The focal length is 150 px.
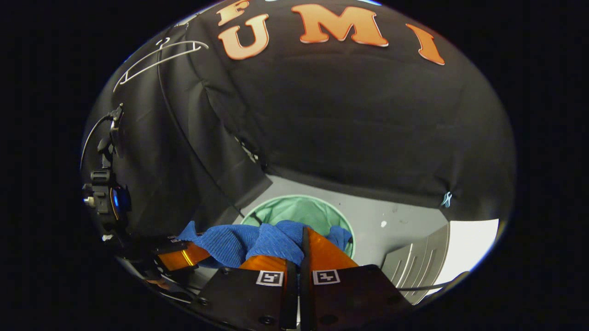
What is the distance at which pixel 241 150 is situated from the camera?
1012 millimetres

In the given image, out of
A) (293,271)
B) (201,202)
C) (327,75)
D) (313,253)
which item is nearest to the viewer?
(293,271)

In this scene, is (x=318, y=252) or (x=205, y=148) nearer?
(x=318, y=252)

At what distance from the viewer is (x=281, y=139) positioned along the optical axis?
2.802 feet

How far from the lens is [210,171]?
875 mm

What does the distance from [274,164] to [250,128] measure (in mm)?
363

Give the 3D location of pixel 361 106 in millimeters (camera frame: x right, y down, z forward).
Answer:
(279, -300, 532)

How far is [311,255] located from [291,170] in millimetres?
980

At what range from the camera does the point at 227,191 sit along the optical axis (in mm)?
1017

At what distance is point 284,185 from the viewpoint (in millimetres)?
1218

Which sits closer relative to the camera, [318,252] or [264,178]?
[318,252]

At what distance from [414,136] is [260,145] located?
927 mm

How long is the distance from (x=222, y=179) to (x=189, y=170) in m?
0.258

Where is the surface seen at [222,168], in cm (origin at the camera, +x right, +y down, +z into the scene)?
(-51.6, -0.8, 94.0)

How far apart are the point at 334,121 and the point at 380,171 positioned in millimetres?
436

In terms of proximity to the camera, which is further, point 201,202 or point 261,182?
point 261,182

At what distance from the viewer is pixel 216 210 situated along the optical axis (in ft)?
3.386

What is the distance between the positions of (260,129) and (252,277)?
886 mm

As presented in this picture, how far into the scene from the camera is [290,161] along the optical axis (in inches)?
39.14

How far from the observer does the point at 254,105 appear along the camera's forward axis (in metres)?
0.718

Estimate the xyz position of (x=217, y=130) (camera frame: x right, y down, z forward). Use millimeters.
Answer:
(-515, -288, 840)

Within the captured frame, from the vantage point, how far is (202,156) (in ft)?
2.655

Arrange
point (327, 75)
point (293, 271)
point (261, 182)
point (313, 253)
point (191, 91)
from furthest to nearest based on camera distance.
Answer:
point (261, 182), point (191, 91), point (327, 75), point (313, 253), point (293, 271)
